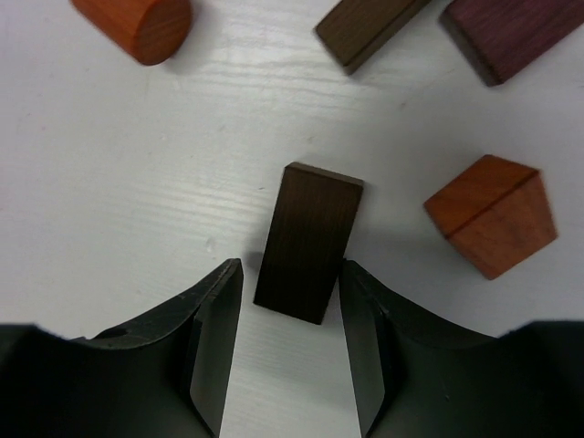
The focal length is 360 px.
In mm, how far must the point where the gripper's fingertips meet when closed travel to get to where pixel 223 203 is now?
39

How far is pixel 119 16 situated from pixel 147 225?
0.278ft

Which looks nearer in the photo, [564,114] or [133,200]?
[564,114]

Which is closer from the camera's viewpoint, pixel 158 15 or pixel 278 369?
pixel 158 15

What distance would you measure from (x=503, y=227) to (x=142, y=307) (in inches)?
6.22

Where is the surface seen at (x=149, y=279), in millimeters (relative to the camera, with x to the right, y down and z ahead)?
(-67, 30, 171)

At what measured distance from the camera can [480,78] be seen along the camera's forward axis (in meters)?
0.12

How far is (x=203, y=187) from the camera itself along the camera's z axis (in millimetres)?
153

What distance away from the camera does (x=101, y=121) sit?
15.4 cm

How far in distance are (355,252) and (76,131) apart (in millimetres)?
132

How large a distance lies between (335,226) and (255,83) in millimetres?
62

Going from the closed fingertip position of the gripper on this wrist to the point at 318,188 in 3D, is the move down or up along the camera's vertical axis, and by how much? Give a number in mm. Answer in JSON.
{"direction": "up", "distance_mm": 31}

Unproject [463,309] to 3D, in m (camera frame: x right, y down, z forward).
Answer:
(0.071, 0.038, 0.145)

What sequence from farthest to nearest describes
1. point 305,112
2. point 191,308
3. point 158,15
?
1. point 305,112
2. point 158,15
3. point 191,308

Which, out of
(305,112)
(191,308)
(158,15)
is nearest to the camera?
(191,308)

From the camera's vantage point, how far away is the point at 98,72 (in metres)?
0.15

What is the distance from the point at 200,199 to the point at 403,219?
84mm

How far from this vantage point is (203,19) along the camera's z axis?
13.4cm

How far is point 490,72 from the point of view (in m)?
0.11

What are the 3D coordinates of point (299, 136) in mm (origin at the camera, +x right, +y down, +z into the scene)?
(4, -31, 139)

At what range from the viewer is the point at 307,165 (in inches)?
5.52

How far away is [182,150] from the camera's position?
5.90 inches

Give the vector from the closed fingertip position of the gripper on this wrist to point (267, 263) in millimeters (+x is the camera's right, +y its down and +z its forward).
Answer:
(-8, -3, -7)

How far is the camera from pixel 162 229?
0.532 ft

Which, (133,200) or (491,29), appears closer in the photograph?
(491,29)

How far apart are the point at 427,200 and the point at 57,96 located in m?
0.16

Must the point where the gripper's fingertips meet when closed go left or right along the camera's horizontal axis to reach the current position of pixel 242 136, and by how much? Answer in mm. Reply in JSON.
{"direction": "left", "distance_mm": 19}
